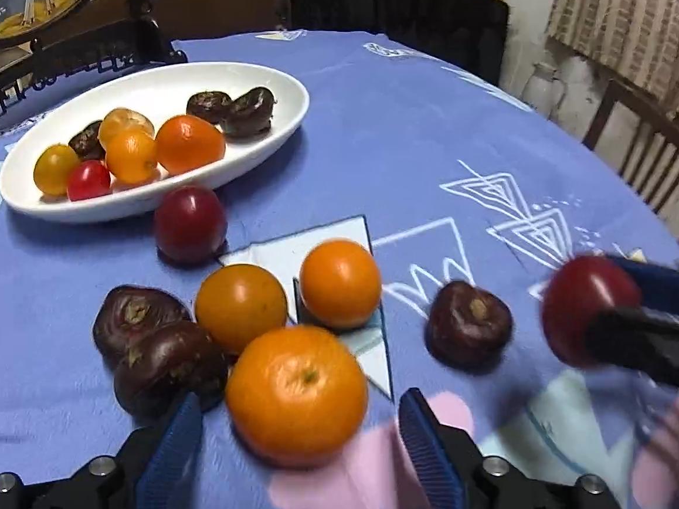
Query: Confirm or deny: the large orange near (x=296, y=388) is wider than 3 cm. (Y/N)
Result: Y.
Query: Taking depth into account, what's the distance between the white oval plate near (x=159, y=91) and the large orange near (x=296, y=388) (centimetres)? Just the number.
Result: 35.1
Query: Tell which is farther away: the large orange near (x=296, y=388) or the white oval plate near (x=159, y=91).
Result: white oval plate
